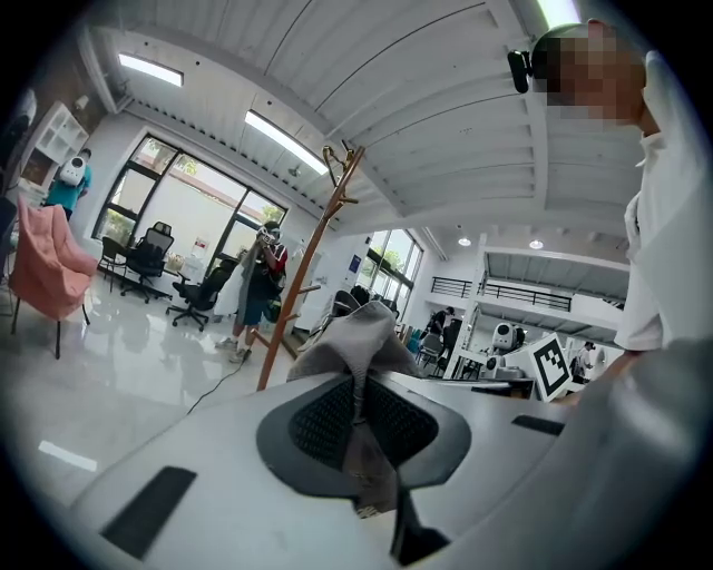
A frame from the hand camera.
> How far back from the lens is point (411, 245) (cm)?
674.8 centimeters
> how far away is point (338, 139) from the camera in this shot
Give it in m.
1.622 meters
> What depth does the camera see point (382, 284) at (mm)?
5914 millimeters
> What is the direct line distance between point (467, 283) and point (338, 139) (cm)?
743.9 centimeters
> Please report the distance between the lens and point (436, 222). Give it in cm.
233.7 centimeters
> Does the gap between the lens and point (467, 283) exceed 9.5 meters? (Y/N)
N
